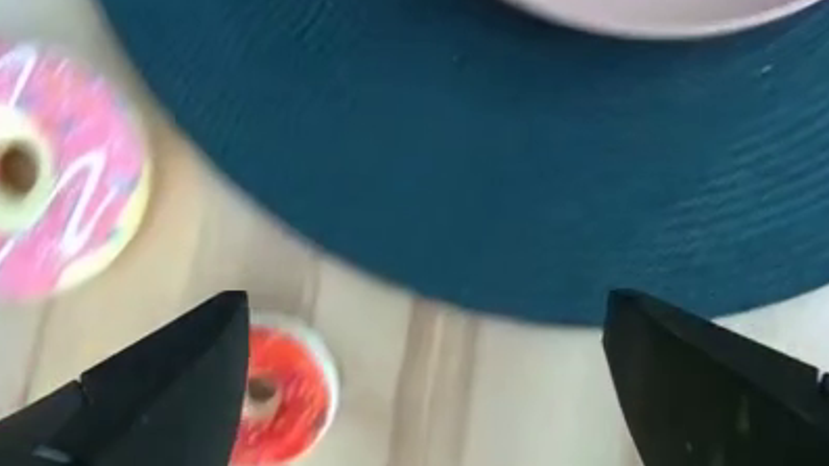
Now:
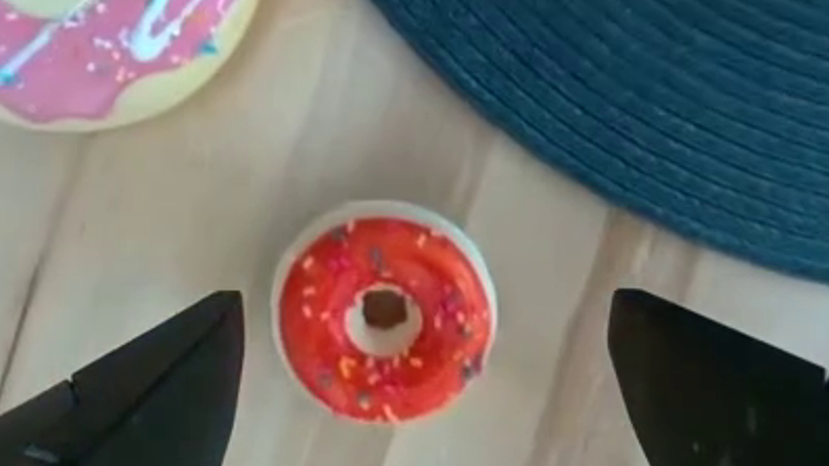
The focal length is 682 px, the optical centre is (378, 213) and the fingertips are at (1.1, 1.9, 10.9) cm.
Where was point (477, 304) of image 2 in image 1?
[316, 377]
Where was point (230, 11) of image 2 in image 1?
[124, 211]
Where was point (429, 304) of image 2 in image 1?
[283, 381]
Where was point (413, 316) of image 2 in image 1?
[277, 391]
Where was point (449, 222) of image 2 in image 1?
[297, 323]
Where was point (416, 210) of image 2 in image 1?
[272, 318]
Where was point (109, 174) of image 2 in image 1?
[64, 327]
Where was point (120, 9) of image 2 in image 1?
[53, 222]
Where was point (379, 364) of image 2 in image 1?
[257, 425]
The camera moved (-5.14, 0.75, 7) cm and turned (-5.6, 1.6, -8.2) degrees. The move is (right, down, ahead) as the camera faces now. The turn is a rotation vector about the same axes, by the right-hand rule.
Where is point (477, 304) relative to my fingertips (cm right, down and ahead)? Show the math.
In image 1: (316, 377)
Lens distortion: small
Without the rotation = (316, 377) rotated by (5.6, -1.6, 8.2) degrees = (280, 297)
Disparity in x = 280 - 477 = -197 px
Pixels from centre = 280 - 378 = -98 px
Depth = (focal length * move right - pixels from centre * move ahead) / disparity = (682 * (-5.14) - (-98) * 7) / (-197) = (-3505.48 - (-686)) / (-197) = -2819.48 / (-197) = 14.3 cm
Right of the camera = (x - centre x) * depth / focal length = (477 - 378) * 14.3 / 682 = 2.1 cm
Down from the camera = (y - centre y) * depth / focal length = (304 - 213) * 14.3 / 682 = 1.9 cm
Offset = (right, down, depth) - fingertips = (2.1, 1.9, 14.3) - (1.1, 1.9, 10.9) = (1.0, 0.0, 3.4) cm
Between the fingers? no
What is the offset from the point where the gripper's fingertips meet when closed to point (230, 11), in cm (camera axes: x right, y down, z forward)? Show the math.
In image 1: (124, 211)
Lens distortion: small
Without the rotation = (124, 211) rotated by (5.6, -1.6, 8.2) degrees = (108, 106)
Disparity in x = 108 - 230 = -122 px
Pixels from centre = 108 - 378 = -270 px
Depth = (focal length * move right - pixels from centre * move ahead) / disparity = (682 * (-5.14) - (-270) * 7) / (-122) = (-3505.48 - (-1890)) / (-122) = -1615.48 / (-122) = 13.2 cm
Right of the camera = (x - centre x) * depth / focal length = (230 - 378) * 13.2 / 682 = -2.9 cm
Down from the camera = (y - centre y) * depth / focal length = (11 - 213) * 13.2 / 682 = -3.9 cm
Offset = (right, down, depth) - fingertips = (-2.9, -3.9, 13.2) - (1.1, 1.9, 10.9) = (-4.0, -5.8, 2.3) cm
Between the fingers? no
